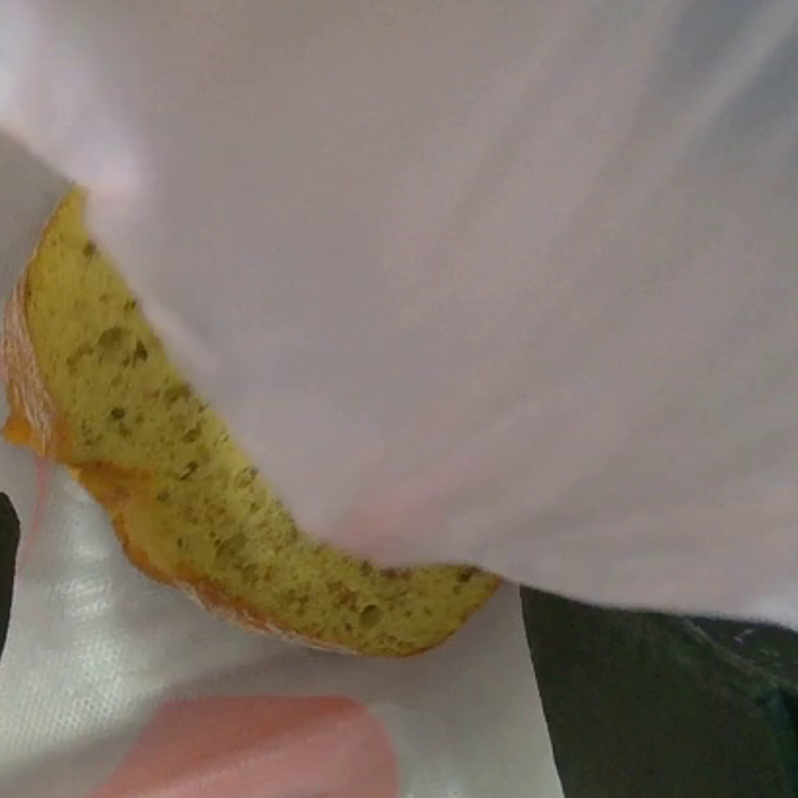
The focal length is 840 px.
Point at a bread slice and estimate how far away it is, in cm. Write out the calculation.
Location: (108, 411)
Opposite edges: (16, 295), (406, 655)
Span in pixels = sqrt((406 - 16)^2 + (655 - 295)^2) = 531 px
True span ≈ 9.7 cm
Distance from the camera = focal length * true span / span in pixels = 840 * 9.7 / 531 = 15.3 cm
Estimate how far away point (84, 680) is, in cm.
17.8
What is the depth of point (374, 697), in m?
0.179
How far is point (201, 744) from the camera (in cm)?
17.8
